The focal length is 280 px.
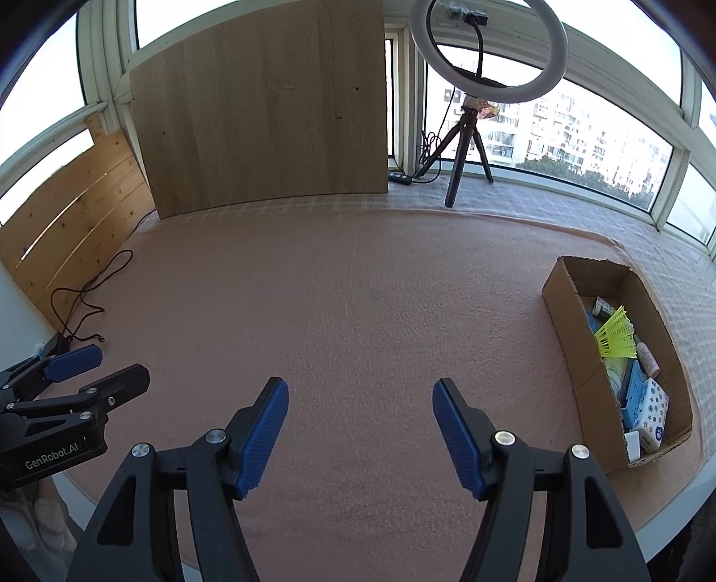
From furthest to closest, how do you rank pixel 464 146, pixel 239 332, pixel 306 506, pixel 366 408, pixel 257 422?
pixel 464 146, pixel 239 332, pixel 366 408, pixel 306 506, pixel 257 422

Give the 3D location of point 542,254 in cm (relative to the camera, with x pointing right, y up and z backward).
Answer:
(29.3, 9.2, -36.7)

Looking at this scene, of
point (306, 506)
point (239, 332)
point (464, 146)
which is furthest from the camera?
point (464, 146)

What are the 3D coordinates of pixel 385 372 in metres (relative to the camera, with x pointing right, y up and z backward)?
(0.025, -0.059, -0.265)

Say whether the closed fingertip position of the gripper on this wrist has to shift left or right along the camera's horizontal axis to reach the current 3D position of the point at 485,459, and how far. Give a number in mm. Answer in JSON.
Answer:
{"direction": "right", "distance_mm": 36}

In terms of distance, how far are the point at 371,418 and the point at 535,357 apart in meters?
0.191

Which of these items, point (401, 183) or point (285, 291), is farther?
point (401, 183)

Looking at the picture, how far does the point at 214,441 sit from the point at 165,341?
0.312 m

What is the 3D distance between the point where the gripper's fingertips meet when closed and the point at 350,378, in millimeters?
137

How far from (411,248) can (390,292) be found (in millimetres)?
89

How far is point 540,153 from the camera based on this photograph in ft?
1.719

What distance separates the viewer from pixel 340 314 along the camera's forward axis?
12.32 inches

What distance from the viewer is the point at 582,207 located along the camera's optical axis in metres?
0.494

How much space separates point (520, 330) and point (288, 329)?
0.879 feet

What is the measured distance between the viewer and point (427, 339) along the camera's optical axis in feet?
0.937

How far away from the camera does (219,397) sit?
25.2 centimetres

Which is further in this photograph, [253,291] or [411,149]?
[411,149]

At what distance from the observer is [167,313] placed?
1.086ft

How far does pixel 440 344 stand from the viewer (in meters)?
0.280

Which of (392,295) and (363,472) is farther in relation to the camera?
(392,295)

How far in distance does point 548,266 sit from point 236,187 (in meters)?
0.586

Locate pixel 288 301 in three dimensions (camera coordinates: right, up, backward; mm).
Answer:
(-86, 11, -329)

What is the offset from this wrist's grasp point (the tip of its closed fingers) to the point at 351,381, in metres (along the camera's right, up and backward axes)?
(-0.008, -0.031, -0.132)

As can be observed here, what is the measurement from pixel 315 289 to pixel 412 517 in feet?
0.890

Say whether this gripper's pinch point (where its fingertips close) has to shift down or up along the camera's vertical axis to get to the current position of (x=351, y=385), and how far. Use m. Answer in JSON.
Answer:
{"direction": "down", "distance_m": 0.034}

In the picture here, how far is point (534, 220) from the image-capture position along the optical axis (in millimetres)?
434

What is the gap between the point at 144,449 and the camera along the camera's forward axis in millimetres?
60
